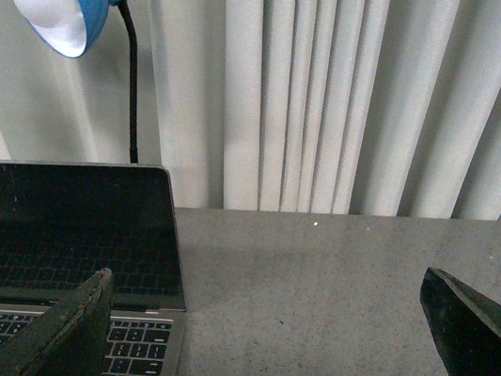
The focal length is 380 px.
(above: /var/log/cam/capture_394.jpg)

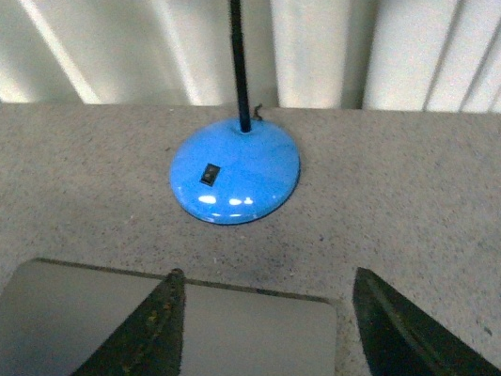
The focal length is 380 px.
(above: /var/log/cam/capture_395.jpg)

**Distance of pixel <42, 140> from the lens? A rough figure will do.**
486 mm

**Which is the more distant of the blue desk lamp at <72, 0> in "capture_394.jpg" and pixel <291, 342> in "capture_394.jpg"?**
pixel <291, 342> in "capture_394.jpg"

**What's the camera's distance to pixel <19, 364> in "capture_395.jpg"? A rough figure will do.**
300 mm

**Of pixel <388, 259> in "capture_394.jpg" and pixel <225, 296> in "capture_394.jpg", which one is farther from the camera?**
pixel <388, 259> in "capture_394.jpg"

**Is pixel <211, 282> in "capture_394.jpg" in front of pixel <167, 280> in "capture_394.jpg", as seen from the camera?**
no

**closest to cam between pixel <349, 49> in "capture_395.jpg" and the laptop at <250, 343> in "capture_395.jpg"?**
the laptop at <250, 343> in "capture_395.jpg"

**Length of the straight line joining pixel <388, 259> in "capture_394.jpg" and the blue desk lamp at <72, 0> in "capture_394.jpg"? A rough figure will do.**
502 mm

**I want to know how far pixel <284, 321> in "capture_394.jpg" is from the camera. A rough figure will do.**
434 mm

